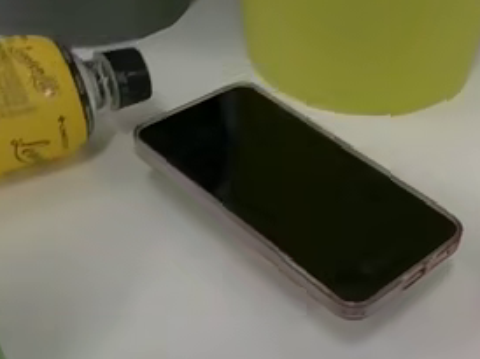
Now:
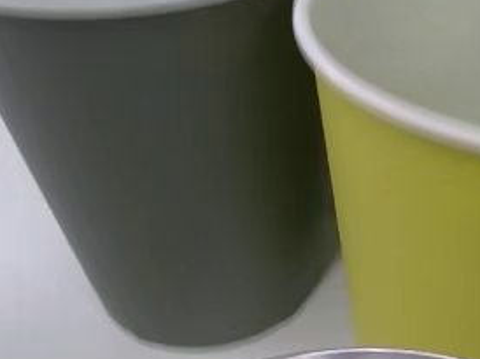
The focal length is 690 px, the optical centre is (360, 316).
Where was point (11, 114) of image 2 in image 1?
out of view
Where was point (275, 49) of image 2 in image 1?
out of view
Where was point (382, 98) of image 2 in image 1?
out of view
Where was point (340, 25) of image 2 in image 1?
out of view
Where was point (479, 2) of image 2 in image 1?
out of view
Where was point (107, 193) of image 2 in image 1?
out of view
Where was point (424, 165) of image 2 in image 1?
out of view
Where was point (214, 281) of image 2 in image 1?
out of view
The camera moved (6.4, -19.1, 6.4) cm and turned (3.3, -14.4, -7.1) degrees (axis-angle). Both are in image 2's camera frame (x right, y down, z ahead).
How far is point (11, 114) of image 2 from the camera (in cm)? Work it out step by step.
In image 1: out of view, so can't triangulate
Depth: about 31.6 cm
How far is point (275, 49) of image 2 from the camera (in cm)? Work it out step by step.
In image 1: out of view, so can't triangulate
Depth: about 30.5 cm
